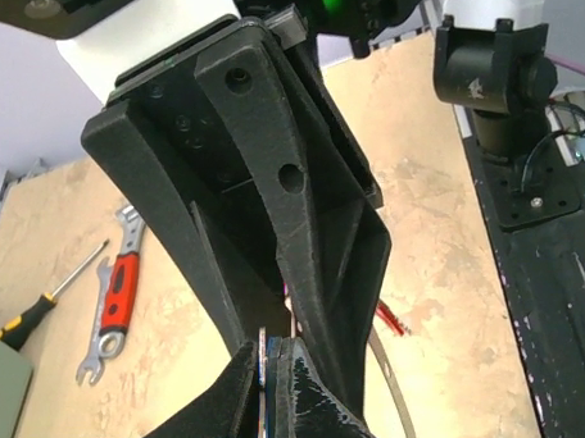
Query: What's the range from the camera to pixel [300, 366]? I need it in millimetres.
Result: 123 millimetres
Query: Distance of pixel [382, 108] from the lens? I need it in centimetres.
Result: 66.2 centimetres
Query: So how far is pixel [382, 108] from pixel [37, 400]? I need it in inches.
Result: 20.4 inches
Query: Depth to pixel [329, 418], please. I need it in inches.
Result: 3.6 inches
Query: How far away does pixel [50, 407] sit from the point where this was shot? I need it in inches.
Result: 23.5 inches
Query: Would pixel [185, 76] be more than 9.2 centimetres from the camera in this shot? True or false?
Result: true
